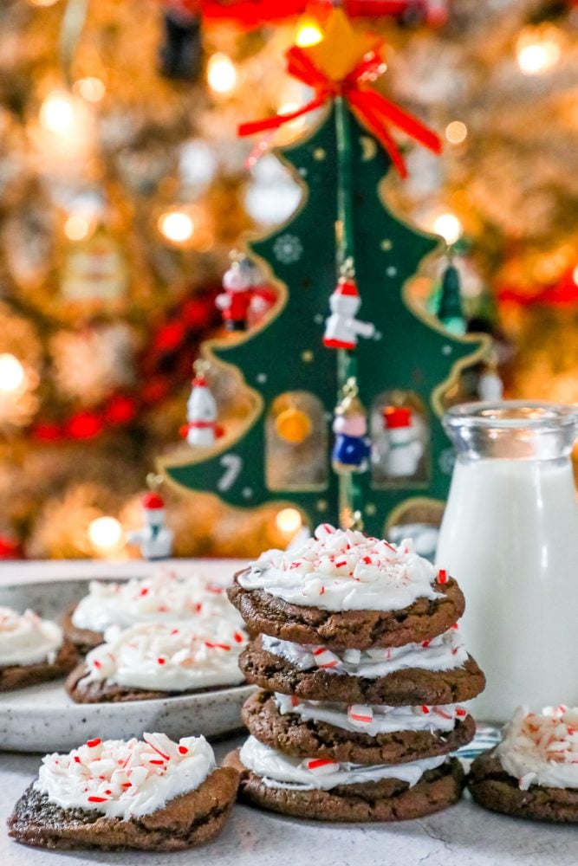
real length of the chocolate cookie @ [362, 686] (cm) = 7.4
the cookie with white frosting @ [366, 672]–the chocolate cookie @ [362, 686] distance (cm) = 0.5
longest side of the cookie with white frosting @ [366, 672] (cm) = 7.6
